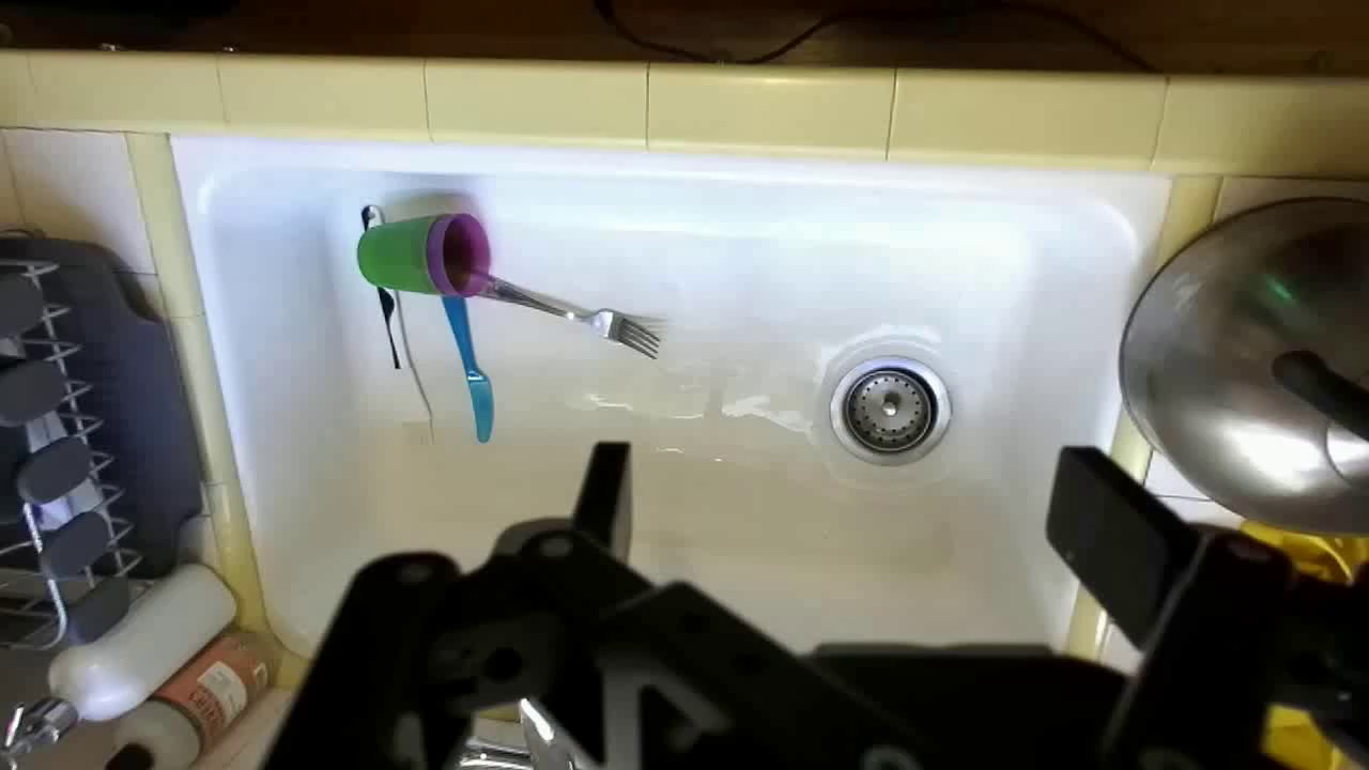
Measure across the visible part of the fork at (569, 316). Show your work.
Actual size ≈ 18.3 cm
Opposite edges: (478, 293), (660, 340)
Size in the image = √((660 - 478)² + (340 - 293)²) = 188 px
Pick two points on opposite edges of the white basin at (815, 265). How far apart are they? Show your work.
Actual size ≈ 71.6 cm
Opposite edges: (224, 394), (1114, 426)
Size in the image = √((1114 - 224)² + (426 - 394)²) = 891 px
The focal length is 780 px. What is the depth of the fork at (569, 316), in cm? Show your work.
Depth = focal length × actual size / size in the image = 780 × 18.3 / 188 = 75.9 cm
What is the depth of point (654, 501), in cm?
81.5
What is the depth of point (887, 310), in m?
0.709
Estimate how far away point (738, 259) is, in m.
0.711
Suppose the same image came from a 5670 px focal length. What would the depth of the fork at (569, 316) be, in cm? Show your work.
Depth = focal length × actual size / size in the image = 5670 × 18.3 / 188 = 551.9 cm
